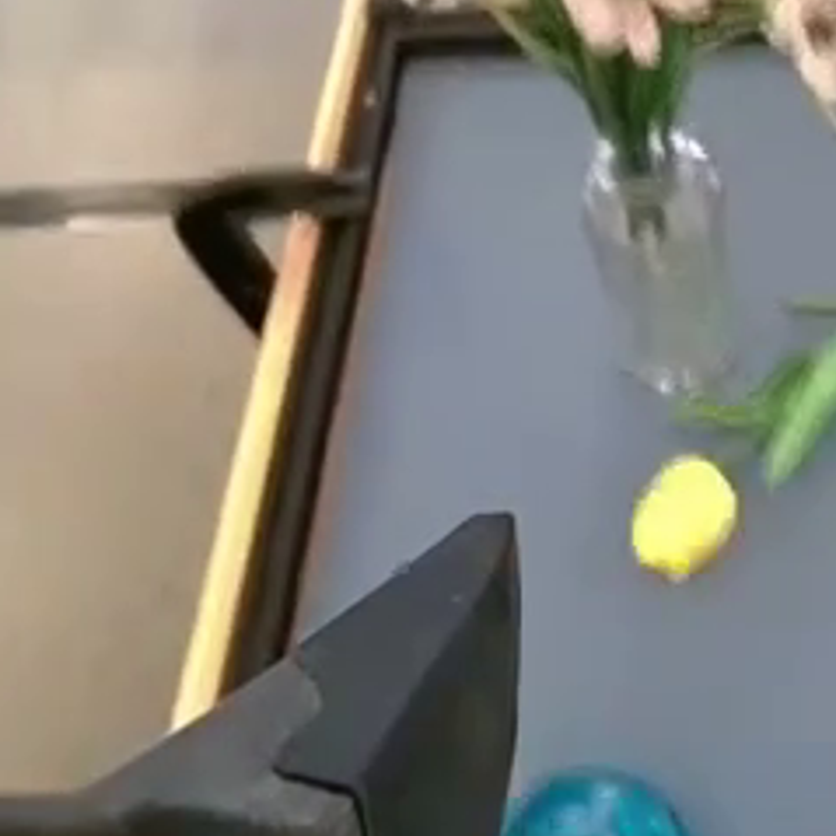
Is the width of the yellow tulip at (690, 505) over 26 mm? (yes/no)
Yes
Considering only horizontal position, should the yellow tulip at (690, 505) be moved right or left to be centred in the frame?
left
